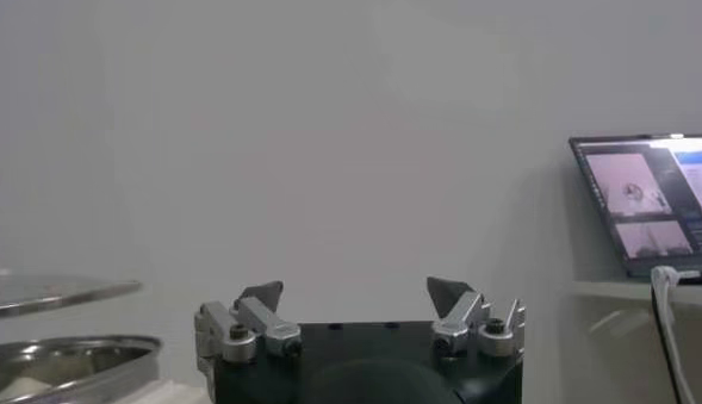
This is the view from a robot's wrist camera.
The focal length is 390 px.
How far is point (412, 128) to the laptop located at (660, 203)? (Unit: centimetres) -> About 42 centimetres.
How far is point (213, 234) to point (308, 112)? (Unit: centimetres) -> About 25 centimetres.
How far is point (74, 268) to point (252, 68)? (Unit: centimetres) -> About 42 centimetres.
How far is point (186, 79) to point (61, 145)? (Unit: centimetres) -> About 23 centimetres.
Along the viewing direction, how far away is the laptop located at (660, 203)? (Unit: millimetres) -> About 631 millimetres.
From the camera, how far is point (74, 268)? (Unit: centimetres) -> About 60 centimetres.
